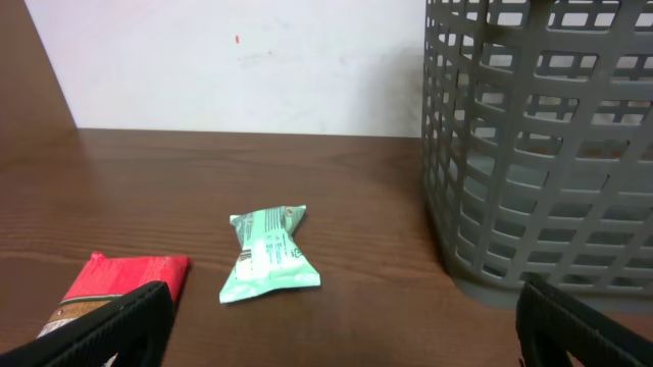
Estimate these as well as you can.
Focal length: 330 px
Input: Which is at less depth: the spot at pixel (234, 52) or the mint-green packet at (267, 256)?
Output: mint-green packet at (267, 256)
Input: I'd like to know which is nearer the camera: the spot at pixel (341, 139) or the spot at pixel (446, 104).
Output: spot at pixel (446, 104)
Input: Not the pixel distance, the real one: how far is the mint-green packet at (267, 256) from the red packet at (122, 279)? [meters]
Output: 0.128
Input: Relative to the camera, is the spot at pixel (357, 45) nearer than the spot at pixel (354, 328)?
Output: nope
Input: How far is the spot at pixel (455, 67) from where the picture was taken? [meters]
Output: 0.243
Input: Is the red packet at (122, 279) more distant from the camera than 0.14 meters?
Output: yep
